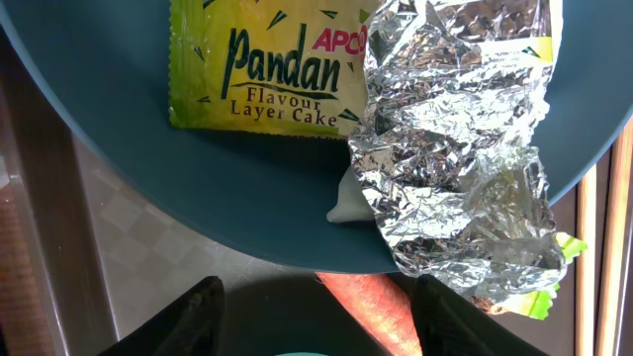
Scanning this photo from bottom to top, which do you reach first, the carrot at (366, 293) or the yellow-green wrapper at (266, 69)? The carrot
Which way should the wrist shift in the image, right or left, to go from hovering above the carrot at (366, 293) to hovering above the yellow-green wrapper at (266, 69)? Left
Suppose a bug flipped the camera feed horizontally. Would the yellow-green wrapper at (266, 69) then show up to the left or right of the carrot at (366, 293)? Right
